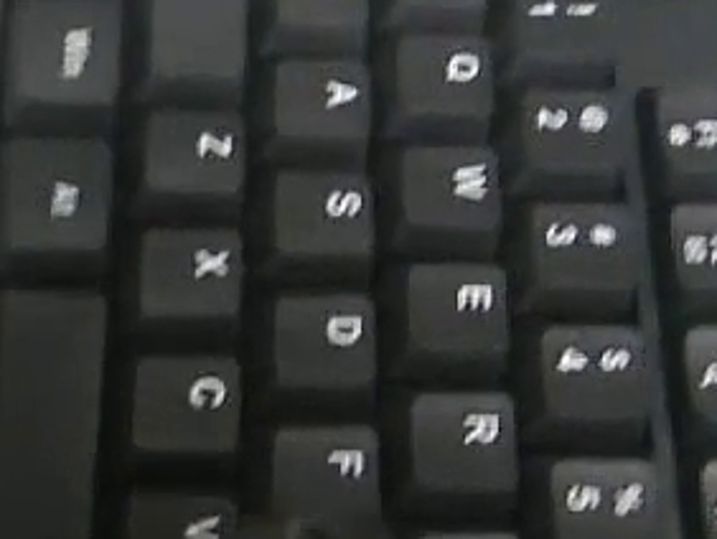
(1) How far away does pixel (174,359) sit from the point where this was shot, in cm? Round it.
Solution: Roughly 17 centimetres.
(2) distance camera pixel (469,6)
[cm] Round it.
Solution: Roughly 20 centimetres.
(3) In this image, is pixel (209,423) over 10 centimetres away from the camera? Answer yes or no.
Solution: Yes.
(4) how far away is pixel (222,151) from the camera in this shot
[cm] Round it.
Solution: Roughly 18 centimetres.
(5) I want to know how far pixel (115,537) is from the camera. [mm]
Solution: Roughly 161 millimetres.
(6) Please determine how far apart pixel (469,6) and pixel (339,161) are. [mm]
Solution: Roughly 33 millimetres.
